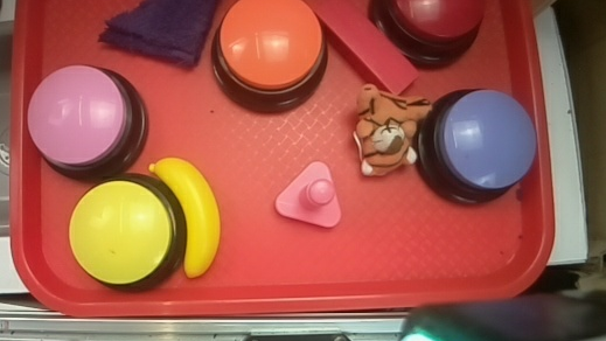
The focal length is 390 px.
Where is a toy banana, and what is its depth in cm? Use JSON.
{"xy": [194, 211], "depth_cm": 27.1}
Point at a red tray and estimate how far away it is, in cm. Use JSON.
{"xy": [433, 257], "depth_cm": 29.4}
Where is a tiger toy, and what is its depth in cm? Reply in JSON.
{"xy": [383, 131], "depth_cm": 26.2}
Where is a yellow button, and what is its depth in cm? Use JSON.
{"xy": [124, 231], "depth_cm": 25.6}
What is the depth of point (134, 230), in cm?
25.7
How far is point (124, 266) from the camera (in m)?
0.259
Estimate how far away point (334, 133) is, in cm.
29.5
